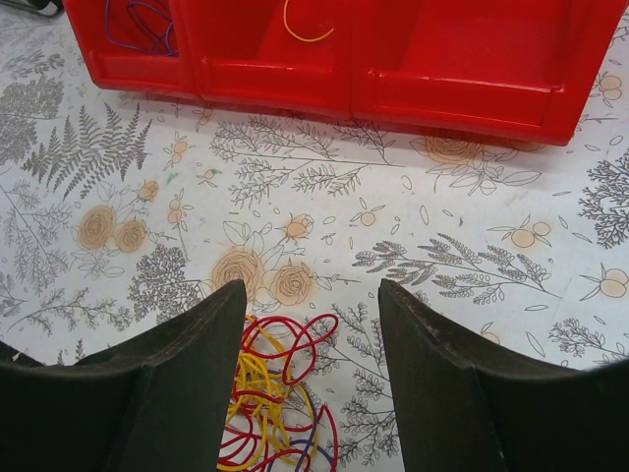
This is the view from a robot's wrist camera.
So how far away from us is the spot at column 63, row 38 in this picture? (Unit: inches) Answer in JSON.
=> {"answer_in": 16.6}
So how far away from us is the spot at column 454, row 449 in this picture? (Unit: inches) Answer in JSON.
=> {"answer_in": 2.7}
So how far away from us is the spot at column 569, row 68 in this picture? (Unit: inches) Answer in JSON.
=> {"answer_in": 7.1}
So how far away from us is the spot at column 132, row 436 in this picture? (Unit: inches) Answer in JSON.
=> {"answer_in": 2.4}
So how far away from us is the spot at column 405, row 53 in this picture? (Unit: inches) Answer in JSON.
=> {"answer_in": 10.6}
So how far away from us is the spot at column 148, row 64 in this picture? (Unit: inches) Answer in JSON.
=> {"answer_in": 11.6}
